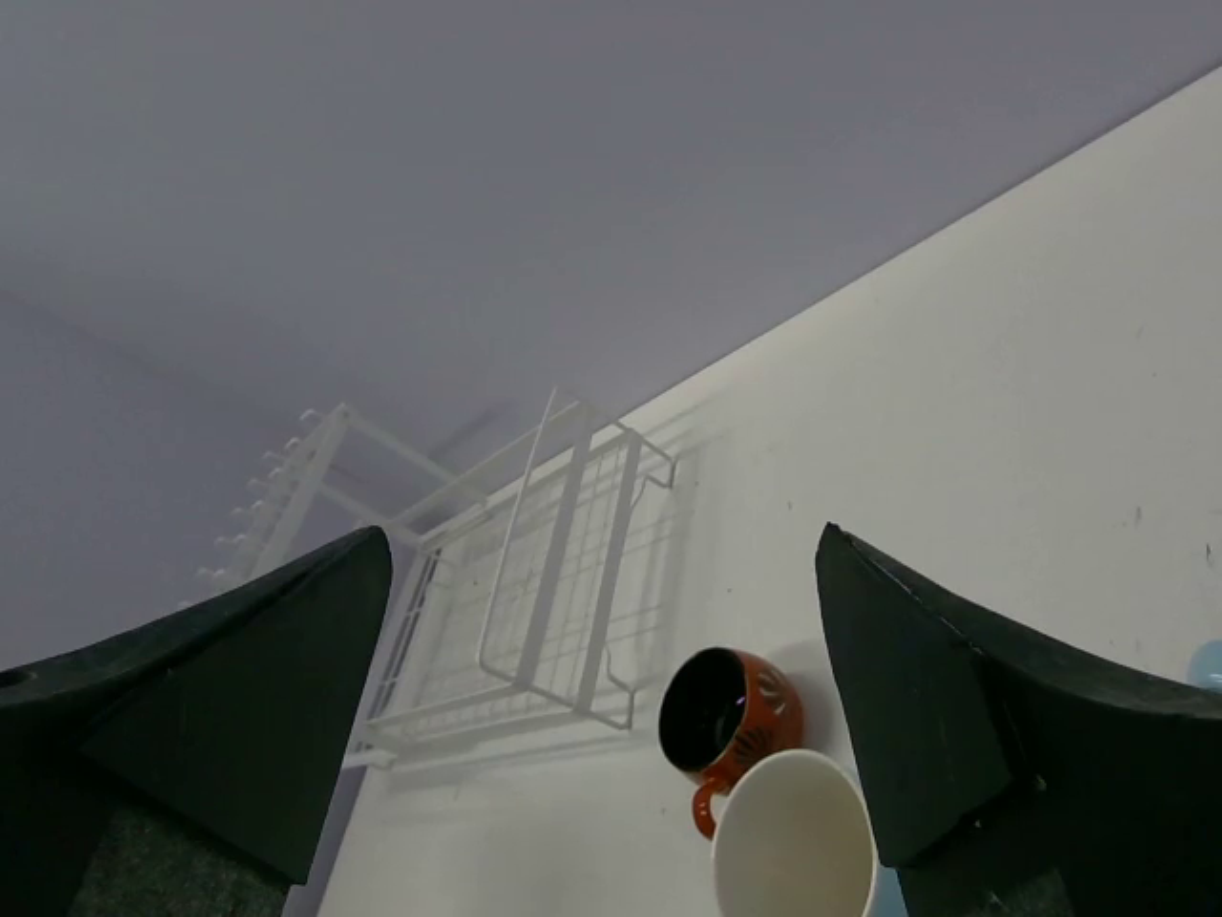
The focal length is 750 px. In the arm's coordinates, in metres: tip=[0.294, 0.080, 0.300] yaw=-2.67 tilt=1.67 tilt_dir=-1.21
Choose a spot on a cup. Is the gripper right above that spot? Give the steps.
Cup: at (795, 851)
Going straight down, the gripper lands at: (1195, 906)
Offset right in the picture: about -0.123 m
Offset up in the picture: about 0.034 m
Picture right, in the arm's axes = (cos(yaw), sin(yaw)) = (cos(-2.67), sin(-2.67)) = (-0.891, -0.454)
Picture up, in the arm's axes = (-sin(yaw), cos(yaw)) = (0.454, -0.891)
Move = offset right * picture right + offset up * picture up = -0.123 * (-0.891, -0.454) + 0.034 * (0.454, -0.891) = (0.125, 0.026) m
Target = tip + move = (0.294, 0.080) + (0.125, 0.026) = (0.419, 0.106) m
Distance to move = sqrt(0.125^2 + 0.026^2) = 0.128 m
Lined up (within 0.02 m)? 0.128 >= 0.02, so no
